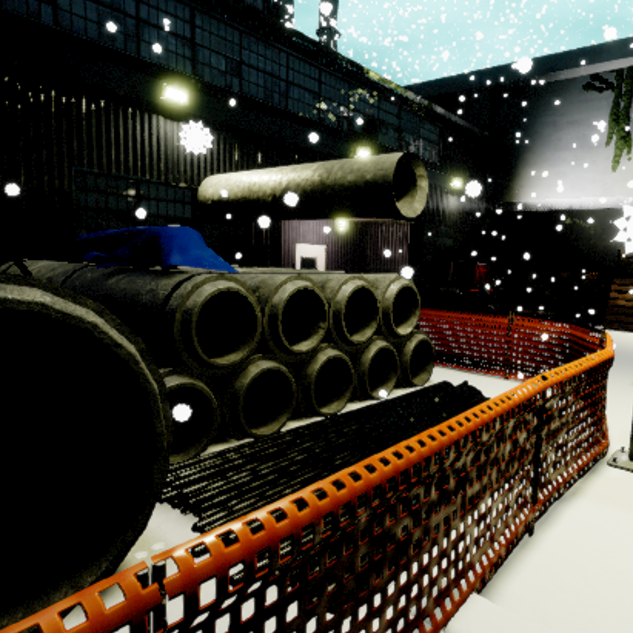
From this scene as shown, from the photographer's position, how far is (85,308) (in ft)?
9.65

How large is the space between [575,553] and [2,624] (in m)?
3.56

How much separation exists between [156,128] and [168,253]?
615 centimetres

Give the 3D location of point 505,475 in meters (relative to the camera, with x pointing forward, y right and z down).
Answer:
(3.10, 1.26, 1.05)

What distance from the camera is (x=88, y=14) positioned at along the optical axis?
9.75 metres

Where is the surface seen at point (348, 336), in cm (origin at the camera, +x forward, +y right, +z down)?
(665, 47, 27)

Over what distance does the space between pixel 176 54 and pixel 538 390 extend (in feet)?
35.2

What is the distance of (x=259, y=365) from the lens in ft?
18.6

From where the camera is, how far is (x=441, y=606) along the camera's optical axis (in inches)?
97.7

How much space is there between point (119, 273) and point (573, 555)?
5.57 metres

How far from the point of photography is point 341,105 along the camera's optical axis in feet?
47.9

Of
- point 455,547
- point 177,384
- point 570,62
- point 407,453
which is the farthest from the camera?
point 570,62

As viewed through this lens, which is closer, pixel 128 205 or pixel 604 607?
pixel 604 607

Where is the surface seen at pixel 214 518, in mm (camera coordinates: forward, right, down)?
(3849, -743, 1533)

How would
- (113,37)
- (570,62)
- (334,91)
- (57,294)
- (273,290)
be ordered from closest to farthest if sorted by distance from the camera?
1. (57,294)
2. (273,290)
3. (113,37)
4. (334,91)
5. (570,62)

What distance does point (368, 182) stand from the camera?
811 cm

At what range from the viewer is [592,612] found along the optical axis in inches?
108

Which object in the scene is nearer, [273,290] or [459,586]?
[459,586]

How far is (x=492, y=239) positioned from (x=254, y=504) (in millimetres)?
25077

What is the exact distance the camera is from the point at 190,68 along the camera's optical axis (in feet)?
36.8

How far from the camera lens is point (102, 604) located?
1217 mm

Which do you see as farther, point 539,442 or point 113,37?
point 113,37

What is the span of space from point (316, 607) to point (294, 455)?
2989 millimetres
